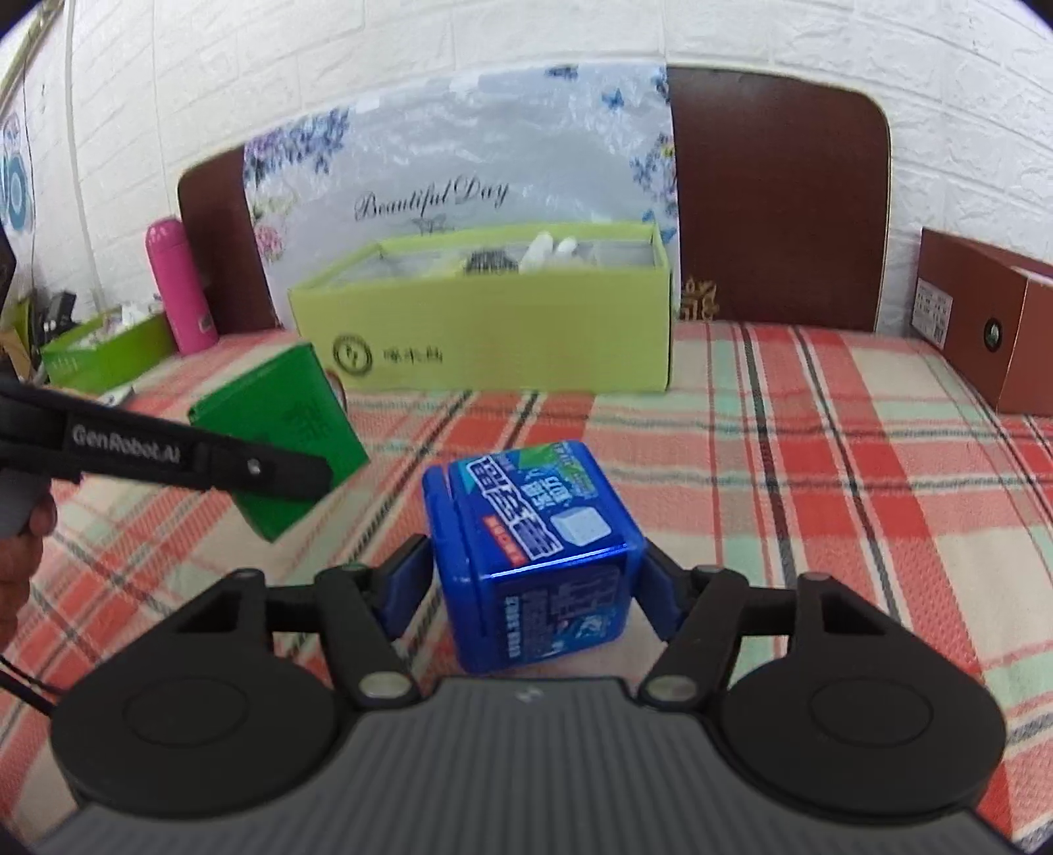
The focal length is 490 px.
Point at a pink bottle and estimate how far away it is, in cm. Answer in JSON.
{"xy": [188, 313], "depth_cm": 53.6}
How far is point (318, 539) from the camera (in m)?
0.24
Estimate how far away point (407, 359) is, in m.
0.35
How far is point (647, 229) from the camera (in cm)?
40.5
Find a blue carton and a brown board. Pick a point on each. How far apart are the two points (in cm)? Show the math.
Blue carton: at (539, 547), depth ≈ 11.4 cm
Brown board: at (780, 162), depth ≈ 34.5 cm
Gap across the image ≈ 34.3 cm
Depth gap = 34.5 − 11.4 = 23.1 cm
Distance = √(gap across the image² + depth gap²) = √(34.3² + 23.1²) = 41.4 cm
